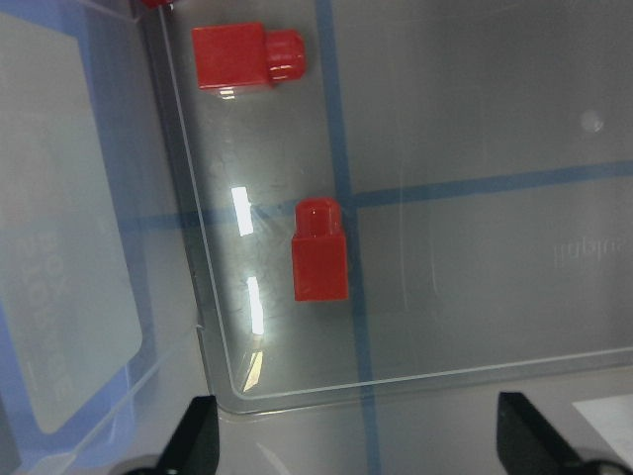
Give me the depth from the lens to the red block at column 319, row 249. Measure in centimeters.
It's about 25.9 cm away.
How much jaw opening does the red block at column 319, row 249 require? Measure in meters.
About 0.030 m.
